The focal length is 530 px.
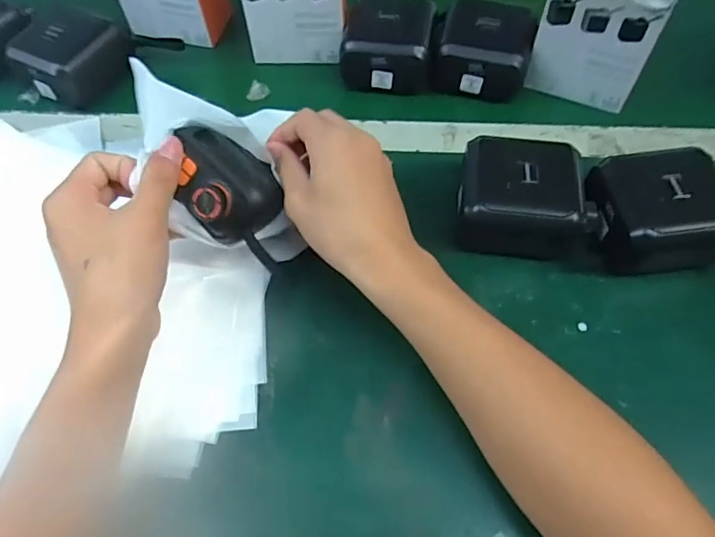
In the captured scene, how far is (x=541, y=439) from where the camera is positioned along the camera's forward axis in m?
0.30

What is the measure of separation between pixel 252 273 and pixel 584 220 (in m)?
0.26

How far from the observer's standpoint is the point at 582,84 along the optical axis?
512 millimetres

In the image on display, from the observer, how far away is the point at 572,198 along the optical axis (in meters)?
0.39

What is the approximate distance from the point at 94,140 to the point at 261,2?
208 mm

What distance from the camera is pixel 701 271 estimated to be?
403 millimetres

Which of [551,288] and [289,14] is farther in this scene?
[289,14]

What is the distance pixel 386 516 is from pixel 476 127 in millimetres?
347

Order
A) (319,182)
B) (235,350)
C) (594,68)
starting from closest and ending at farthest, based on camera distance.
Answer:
1. (319,182)
2. (235,350)
3. (594,68)

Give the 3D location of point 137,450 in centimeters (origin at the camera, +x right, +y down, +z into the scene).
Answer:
(-14.6, 12.0, 35.2)

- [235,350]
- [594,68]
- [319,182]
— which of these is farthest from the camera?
[594,68]

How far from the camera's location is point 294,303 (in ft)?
1.37

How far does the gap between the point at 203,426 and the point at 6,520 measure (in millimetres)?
121

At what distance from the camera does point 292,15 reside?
1.699ft

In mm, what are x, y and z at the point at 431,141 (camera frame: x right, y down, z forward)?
(70, -119, 500)

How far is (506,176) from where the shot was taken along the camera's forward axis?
40.9cm

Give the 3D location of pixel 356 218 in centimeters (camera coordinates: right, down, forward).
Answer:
(-0.1, -3.3, 34.8)

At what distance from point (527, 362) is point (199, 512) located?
0.23 meters

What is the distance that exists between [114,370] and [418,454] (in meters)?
0.20

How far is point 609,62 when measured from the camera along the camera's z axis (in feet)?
1.58

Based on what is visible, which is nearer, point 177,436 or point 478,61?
point 177,436

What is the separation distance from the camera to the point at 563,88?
52.3cm

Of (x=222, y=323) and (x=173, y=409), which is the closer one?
(x=173, y=409)
